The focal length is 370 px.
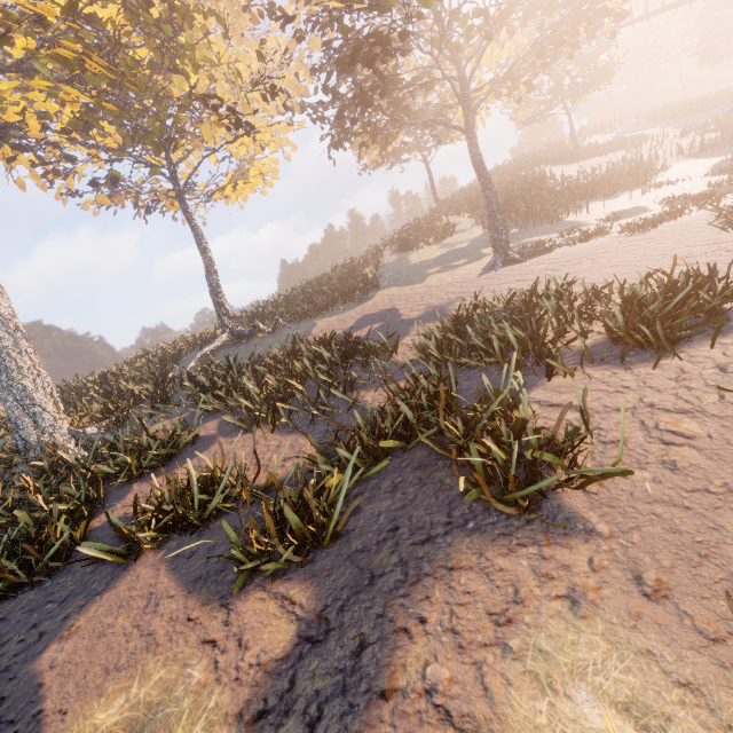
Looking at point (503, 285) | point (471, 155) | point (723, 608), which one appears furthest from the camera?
point (471, 155)

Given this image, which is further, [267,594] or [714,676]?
[267,594]

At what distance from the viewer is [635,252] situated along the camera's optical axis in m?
13.0

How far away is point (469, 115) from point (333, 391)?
1596 centimetres

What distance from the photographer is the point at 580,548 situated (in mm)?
3918

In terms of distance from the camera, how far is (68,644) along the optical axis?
483 centimetres

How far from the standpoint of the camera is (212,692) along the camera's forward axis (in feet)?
12.0

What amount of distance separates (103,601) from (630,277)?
1427 cm

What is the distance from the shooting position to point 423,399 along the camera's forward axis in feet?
22.7

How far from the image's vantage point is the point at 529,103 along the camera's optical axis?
115ft

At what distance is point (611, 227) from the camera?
55.3ft

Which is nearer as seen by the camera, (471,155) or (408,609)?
(408,609)

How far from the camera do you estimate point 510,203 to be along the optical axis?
91.0ft

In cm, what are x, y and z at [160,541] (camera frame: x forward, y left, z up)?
(624, 350, -297)

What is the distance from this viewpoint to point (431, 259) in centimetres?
2406

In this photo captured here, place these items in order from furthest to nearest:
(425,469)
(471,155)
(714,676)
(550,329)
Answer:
(471,155) → (550,329) → (425,469) → (714,676)

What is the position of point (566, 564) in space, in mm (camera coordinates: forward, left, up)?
(3805, -2075, -2051)

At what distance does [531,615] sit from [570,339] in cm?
614

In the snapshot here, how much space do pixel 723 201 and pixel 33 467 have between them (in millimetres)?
26790

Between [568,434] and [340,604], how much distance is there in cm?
347

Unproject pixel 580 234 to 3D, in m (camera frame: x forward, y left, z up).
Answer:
(17.05, -9.94, 6.15)

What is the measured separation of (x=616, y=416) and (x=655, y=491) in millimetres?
1509

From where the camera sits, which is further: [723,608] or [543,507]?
[543,507]
